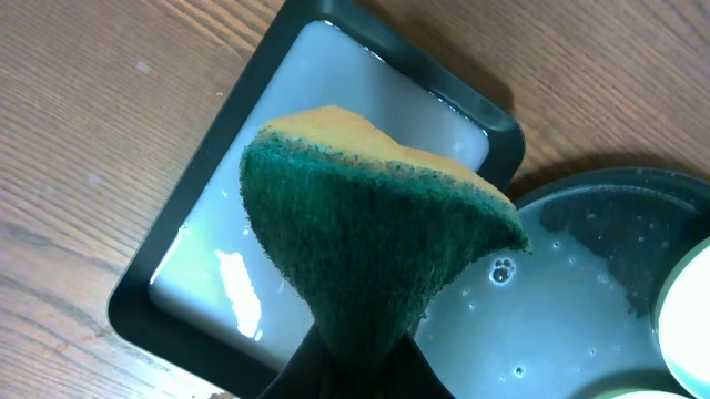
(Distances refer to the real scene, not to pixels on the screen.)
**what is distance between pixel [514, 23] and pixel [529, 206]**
~14.1 centimetres

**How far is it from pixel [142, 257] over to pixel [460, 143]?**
Best guess: 24.4 centimetres.

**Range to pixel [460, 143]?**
Roughly 27.9 centimetres from the viewpoint.

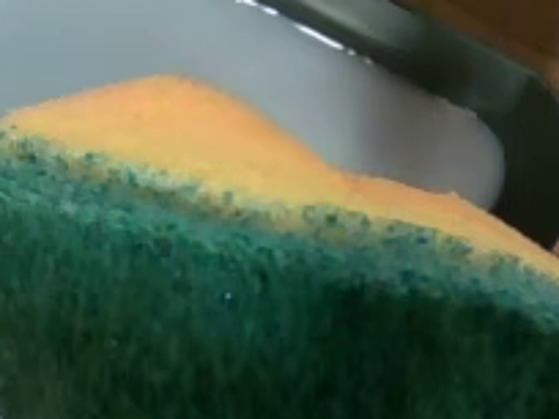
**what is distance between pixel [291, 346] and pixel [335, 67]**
~18.3 centimetres

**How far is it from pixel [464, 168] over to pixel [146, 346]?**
Best guess: 18.7 centimetres.

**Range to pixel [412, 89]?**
Roughly 23.9 centimetres from the viewpoint.

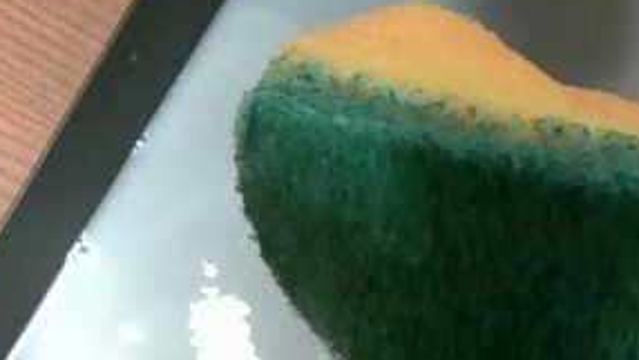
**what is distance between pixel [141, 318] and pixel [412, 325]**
~19.2 centimetres

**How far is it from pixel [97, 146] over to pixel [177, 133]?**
Best guess: 2.5 centimetres.

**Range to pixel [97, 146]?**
Roughly 22.0 centimetres from the viewpoint.

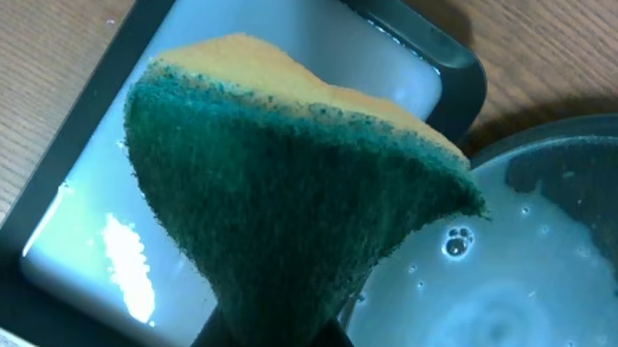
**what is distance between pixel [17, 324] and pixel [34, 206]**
~6.8 centimetres

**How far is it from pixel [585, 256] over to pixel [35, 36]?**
Best guess: 38.6 centimetres.

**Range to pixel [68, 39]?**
Roughly 25.3 centimetres from the viewpoint.

